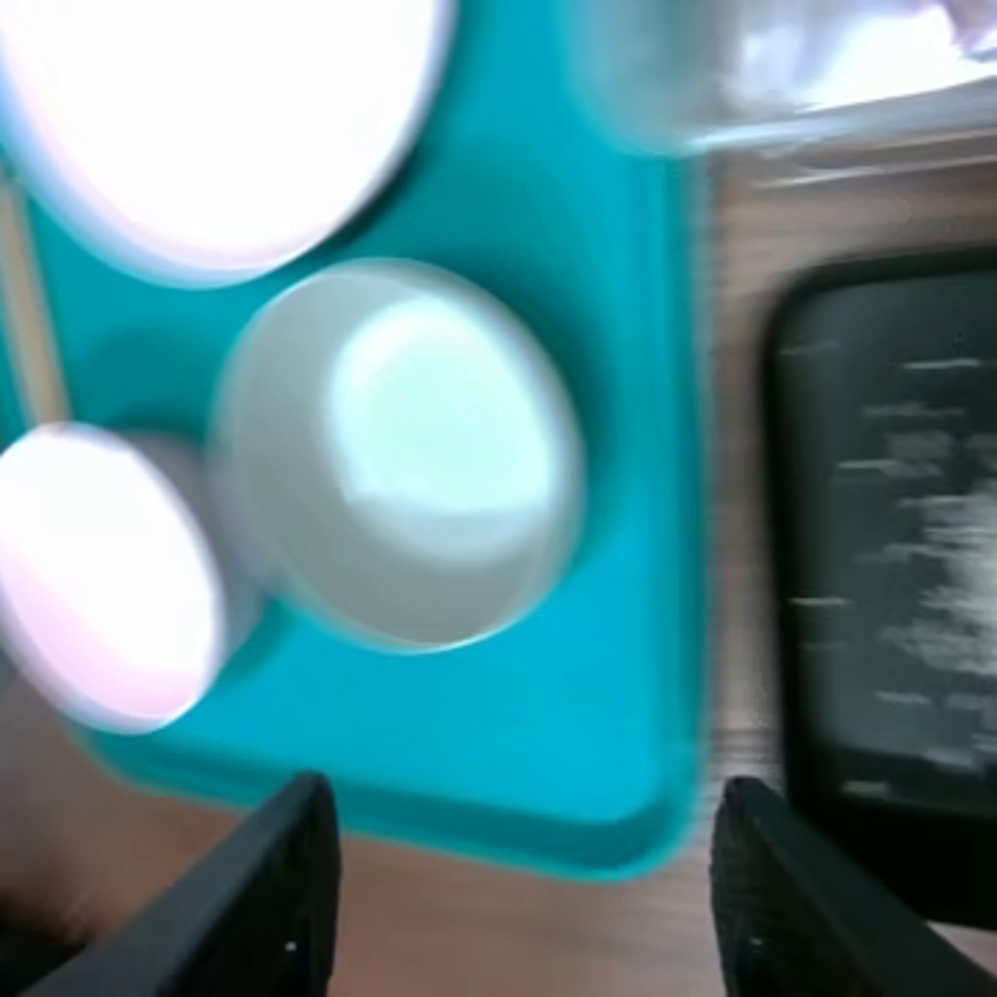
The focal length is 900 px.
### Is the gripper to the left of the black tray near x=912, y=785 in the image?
Yes

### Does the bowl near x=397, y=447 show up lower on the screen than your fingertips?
No

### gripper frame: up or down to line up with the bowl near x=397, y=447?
down

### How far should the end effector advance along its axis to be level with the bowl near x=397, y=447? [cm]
22.5

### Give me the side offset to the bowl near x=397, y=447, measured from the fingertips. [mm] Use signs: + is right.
-46

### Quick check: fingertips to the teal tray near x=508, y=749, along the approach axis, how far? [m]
0.203

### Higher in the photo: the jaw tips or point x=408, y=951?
The jaw tips

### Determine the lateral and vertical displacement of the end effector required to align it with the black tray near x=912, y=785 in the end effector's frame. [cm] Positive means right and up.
[12.5, -13.3]

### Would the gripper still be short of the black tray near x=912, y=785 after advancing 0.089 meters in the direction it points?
Yes

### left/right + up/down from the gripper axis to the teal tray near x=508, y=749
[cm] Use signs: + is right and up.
[-0.7, -16.2]

